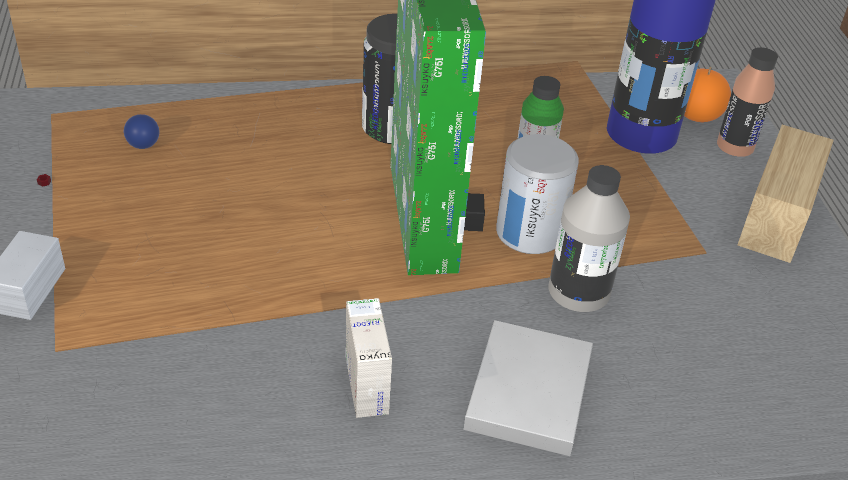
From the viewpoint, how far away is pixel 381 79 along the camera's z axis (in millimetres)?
1189

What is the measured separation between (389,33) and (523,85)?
0.834 feet

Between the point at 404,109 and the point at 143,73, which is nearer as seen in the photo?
the point at 404,109

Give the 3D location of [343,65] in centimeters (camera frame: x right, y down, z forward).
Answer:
(-12.6, -27.3, 164.8)

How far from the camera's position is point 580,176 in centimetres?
122.8

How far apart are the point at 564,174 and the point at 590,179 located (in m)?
0.074

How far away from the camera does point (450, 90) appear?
3.077 feet

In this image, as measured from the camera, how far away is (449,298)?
106.9 cm

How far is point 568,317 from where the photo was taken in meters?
1.059

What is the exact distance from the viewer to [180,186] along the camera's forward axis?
117.3cm

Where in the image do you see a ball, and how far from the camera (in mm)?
(141,131), 1191 mm

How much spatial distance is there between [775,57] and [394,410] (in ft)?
2.016

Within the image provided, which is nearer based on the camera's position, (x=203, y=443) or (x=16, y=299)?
(x=203, y=443)

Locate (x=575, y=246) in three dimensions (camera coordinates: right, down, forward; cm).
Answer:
(14.6, 0.6, 101.2)

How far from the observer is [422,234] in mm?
1051

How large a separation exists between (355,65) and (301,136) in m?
0.427

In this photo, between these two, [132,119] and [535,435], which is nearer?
[535,435]

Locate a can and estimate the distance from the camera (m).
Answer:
(535,192), 1.062 m

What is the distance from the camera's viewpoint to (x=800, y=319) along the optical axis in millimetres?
1076
